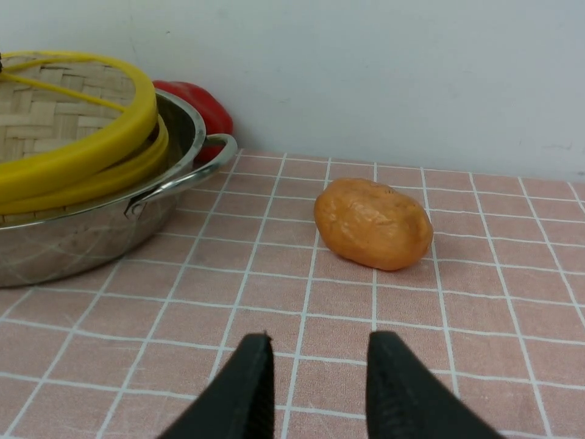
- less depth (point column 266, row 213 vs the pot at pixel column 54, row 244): The pot at pixel column 54, row 244
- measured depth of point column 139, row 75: 46.3 cm
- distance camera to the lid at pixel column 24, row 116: 40.9 cm
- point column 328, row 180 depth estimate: 55.8 cm
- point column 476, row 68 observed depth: 53.3 cm
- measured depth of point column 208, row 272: 42.5 cm
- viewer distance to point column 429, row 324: 38.1 cm
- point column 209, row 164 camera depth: 39.3 cm
